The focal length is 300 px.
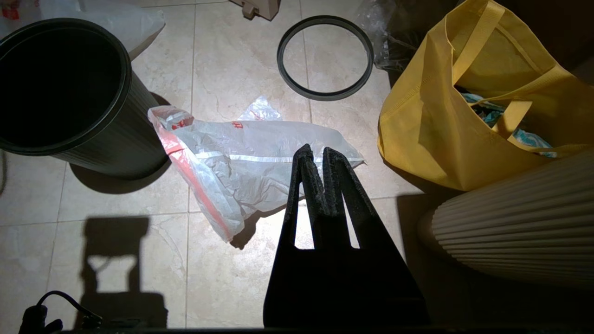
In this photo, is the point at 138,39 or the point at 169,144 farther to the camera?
the point at 138,39

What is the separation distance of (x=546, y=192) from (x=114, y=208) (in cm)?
80.4

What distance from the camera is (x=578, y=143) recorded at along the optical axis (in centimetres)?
48.6

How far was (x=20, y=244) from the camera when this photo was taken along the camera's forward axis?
680 millimetres

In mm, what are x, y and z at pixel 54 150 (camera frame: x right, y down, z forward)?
(-369, -27, 449)

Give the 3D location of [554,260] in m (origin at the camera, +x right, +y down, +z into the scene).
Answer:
(0.300, 0.107, 0.343)

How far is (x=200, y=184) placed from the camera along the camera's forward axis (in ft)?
1.54

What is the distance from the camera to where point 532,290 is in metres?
0.64

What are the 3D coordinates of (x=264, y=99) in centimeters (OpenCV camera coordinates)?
(-7.8, -16.6, 71.6)

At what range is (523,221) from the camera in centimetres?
35.5

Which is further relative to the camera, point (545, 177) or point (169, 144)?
point (169, 144)

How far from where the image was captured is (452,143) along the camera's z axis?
0.51m

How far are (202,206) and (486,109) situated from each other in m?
0.50

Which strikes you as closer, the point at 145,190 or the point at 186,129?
the point at 186,129

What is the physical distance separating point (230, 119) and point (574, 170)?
65.3 cm

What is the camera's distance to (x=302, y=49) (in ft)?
2.63

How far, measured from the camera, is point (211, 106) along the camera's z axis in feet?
2.50

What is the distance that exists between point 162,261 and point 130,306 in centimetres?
11.1

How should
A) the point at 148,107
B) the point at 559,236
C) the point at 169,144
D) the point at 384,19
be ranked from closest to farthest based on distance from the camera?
the point at 559,236, the point at 169,144, the point at 148,107, the point at 384,19

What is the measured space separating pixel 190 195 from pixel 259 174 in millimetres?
242

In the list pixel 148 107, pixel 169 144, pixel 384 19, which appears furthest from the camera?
pixel 384 19

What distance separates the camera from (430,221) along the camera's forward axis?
60.5 cm

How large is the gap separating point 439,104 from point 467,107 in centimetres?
12.1
